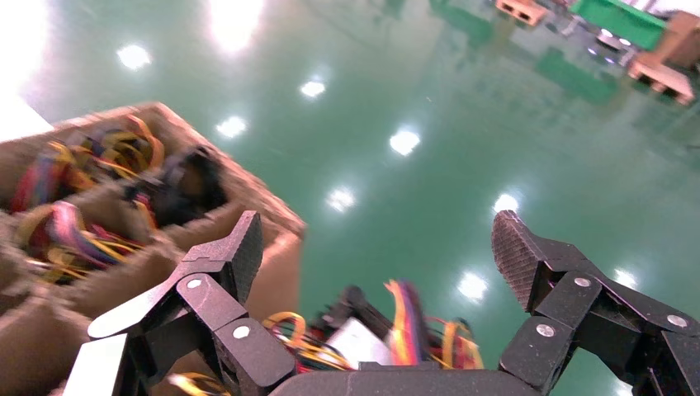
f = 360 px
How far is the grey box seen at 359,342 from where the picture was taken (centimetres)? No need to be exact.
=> 34 cm or so.
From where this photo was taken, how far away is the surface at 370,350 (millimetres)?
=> About 337 mm from the camera.
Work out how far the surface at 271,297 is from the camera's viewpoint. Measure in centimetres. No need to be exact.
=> Depth: 37 cm.
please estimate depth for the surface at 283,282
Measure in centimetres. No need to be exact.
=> I'd estimate 37 cm.
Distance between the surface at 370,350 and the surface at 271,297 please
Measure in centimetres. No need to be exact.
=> The distance is about 11 cm.
